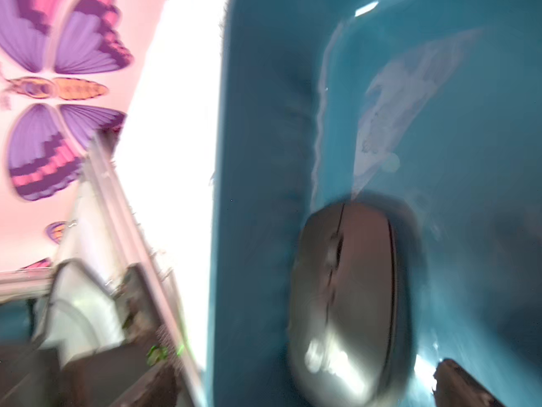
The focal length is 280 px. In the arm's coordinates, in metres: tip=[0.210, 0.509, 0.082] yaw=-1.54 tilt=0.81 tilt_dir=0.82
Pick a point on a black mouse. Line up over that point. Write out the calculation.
Black mouse: at (342, 303)
Spot straight below the gripper: (351, 349)
Gap right in the picture ≈ -0.004 m
Gap up in the picture ≈ 0.018 m
Picture right, in the arm's axes = (cos(yaw), sin(yaw)) = (cos(-1.54), sin(-1.54)) = (0.031, -1.000)
Picture up, in the arm's axes = (-sin(yaw), cos(yaw)) = (1.000, 0.031)
Move = gap right * picture right + gap up * picture up = -0.004 * (0.031, -1.000) + 0.018 * (1.000, 0.031) = (0.018, 0.005) m
Target = tip + move = (0.210, 0.509) + (0.018, 0.005) = (0.228, 0.514) m
Distance to move = sqrt(0.018^2 + 0.005^2) = 0.019 m
Lined up to begin with (within 0.02 m)? 0.019 < 0.02, so yes
